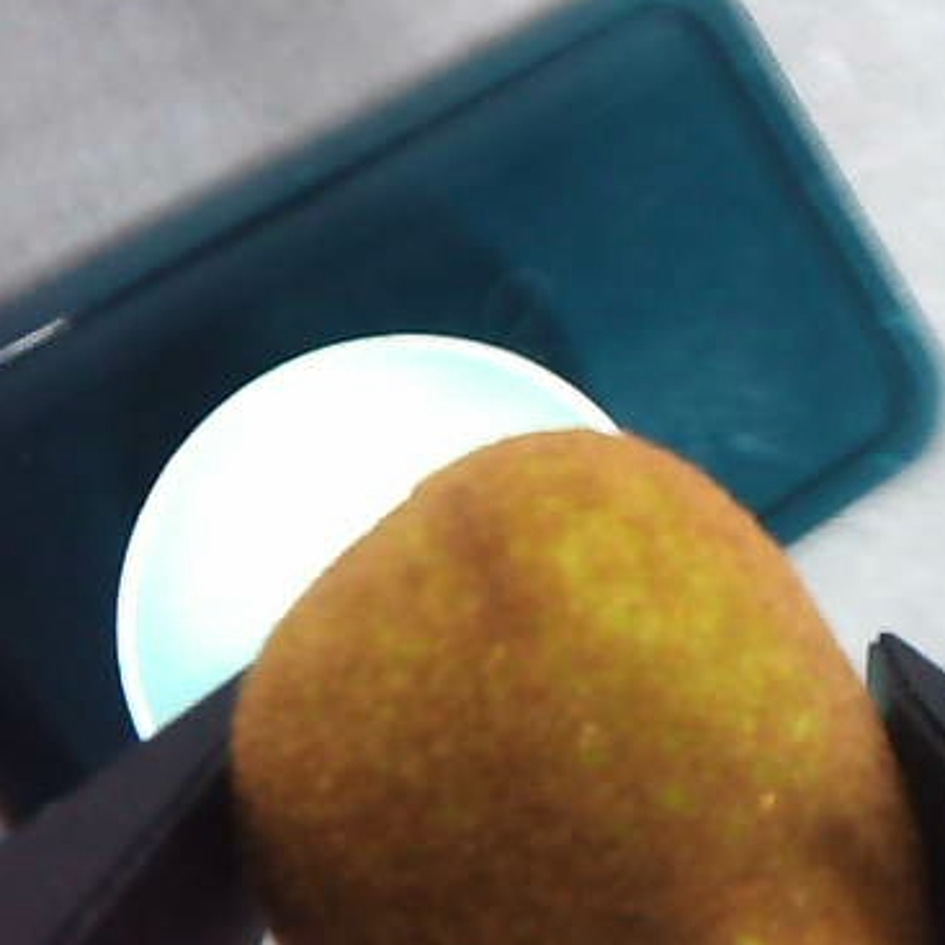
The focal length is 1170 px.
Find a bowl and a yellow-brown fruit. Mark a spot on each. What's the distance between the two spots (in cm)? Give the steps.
Bowl: at (302, 503), depth ~ 29.3 cm
Yellow-brown fruit: at (578, 735), depth ~ 8.3 cm
Difference in the image plane ~ 7.1 cm
Depth difference = 29.3 - 8.3 = 21.0 cm
Straight-line distance = sqrt(difference in the image plane**2 + depth difference**2) = sqrt(7.1**2 + 21.0**2) = 22.2 cm
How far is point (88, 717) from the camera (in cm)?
29.1
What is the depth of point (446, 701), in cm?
8.5
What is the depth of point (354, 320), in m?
0.313
